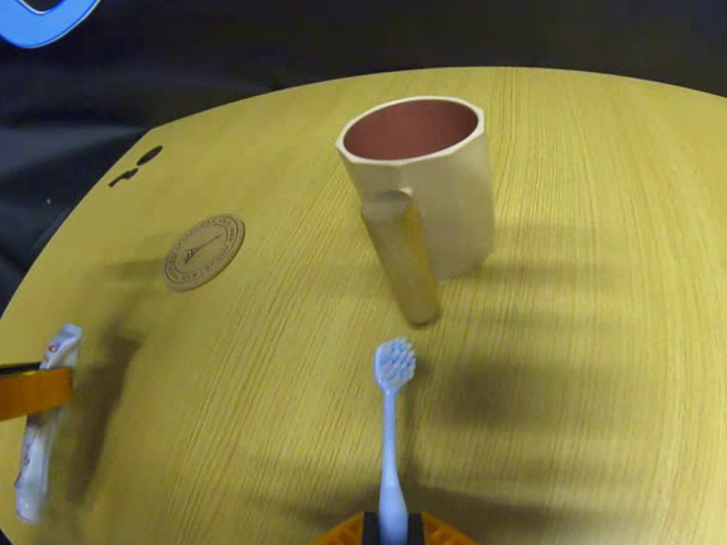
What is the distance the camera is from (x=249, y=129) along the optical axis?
50.3cm

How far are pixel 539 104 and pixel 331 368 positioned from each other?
0.339 m

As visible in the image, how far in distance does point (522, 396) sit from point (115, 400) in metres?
0.291

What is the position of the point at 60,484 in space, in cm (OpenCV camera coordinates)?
(-26.9, 18.6, 22.8)

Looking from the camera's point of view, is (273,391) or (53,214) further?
(53,214)

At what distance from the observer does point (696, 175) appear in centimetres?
22.7

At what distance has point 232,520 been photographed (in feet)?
0.565

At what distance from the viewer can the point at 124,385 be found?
10.63 inches

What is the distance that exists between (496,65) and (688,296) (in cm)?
40.6

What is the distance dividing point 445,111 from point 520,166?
10.7 cm

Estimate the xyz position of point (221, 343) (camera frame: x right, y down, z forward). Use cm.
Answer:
(-9.7, 5.2, 26.1)

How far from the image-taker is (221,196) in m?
0.399

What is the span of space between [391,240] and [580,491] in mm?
145

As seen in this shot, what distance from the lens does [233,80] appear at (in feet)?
1.848

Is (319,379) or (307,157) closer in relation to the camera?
(319,379)

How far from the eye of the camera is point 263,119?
51.2cm

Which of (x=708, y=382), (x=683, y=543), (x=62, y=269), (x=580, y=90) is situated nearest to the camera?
(x=683, y=543)

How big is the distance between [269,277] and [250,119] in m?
0.365

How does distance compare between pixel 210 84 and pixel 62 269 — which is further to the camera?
pixel 210 84

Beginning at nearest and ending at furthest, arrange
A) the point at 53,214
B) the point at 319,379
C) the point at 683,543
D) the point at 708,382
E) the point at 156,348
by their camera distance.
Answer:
the point at 683,543 → the point at 708,382 → the point at 319,379 → the point at 156,348 → the point at 53,214

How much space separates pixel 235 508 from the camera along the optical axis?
0.177 metres

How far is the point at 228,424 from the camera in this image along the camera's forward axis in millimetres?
215

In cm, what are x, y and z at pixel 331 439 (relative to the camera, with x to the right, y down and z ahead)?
(-1.7, 9.5, 18.9)
